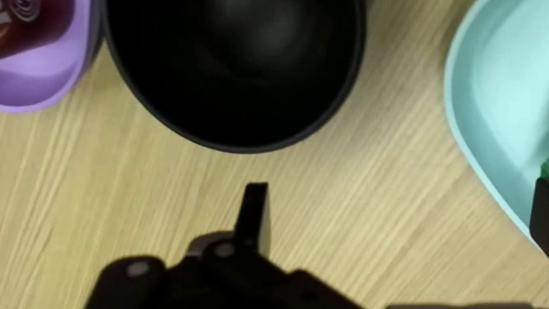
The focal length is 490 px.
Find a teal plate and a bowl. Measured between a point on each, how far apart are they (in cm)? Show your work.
Teal plate: at (499, 63), depth ~ 25.4 cm
Bowl: at (232, 43), depth ~ 26.7 cm
Offset in the image plane ~ 14.1 cm
Depth offset = 26.7 - 25.4 = 1.3 cm
Total distance = sqrt(offset in the image plane**2 + depth offset**2) = sqrt(14.1**2 + 1.3**2) = 14.2 cm
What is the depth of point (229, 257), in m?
0.113
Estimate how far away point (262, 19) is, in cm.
26.4
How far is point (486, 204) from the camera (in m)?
0.287
